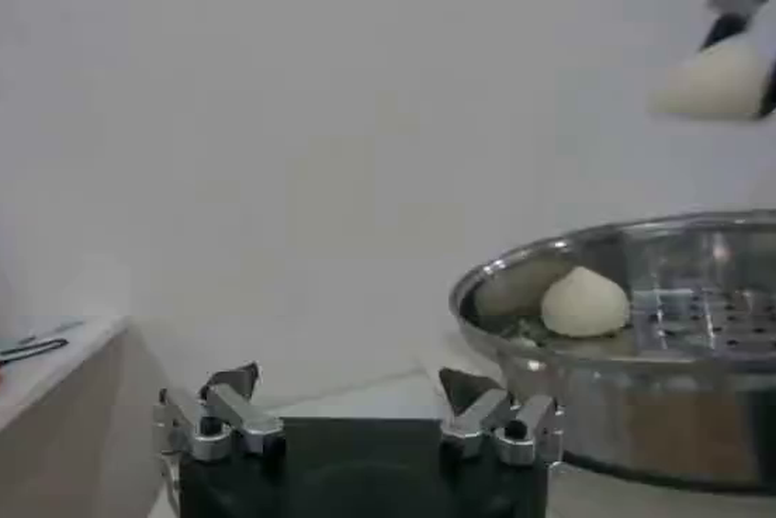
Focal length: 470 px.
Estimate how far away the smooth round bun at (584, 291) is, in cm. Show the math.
Physical size: about 6.5 cm
Edges: (584, 266), (584, 337)
Size in pixels = 337 - 266 = 71 px
Depth = focal length * physical size / size in pixels = 470 * 6.5 / 71 = 43.0 cm
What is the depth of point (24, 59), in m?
0.685
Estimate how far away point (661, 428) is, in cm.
22.8
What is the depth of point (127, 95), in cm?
68.7
